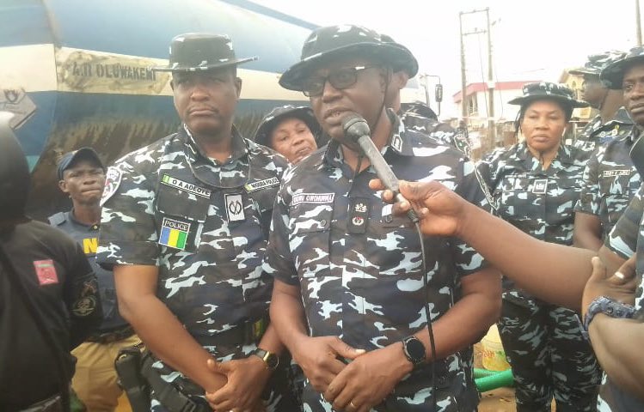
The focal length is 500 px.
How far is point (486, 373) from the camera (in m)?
4.50
